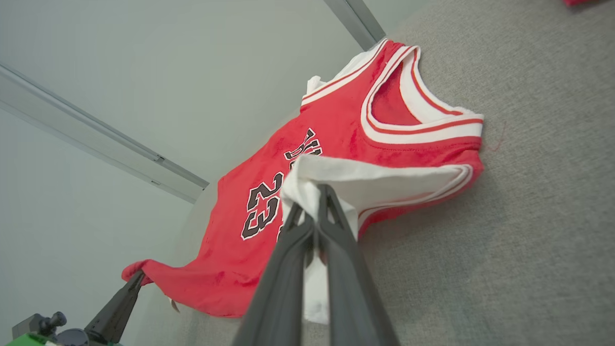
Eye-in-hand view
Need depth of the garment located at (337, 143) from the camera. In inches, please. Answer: Close to 10.4 inches.
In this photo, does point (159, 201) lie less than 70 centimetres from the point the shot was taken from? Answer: no
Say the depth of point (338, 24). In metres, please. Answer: Maybe 0.632 metres.
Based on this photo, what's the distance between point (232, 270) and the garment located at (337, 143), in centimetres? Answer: Best guess: 20.0 centimetres.
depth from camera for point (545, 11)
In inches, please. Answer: Somewhere near 6.8 inches.
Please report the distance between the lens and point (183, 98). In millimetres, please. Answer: 853 millimetres.
